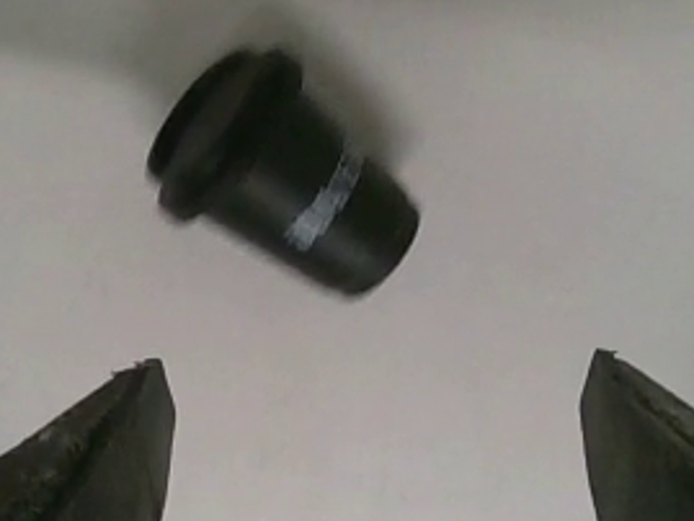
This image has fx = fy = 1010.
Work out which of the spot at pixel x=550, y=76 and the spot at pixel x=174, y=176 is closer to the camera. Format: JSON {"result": "spot at pixel x=174, y=176"}
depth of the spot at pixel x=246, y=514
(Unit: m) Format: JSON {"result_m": 0.215}
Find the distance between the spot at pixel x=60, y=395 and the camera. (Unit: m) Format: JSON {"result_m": 0.204}
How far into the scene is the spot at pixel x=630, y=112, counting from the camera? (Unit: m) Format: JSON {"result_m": 0.204}
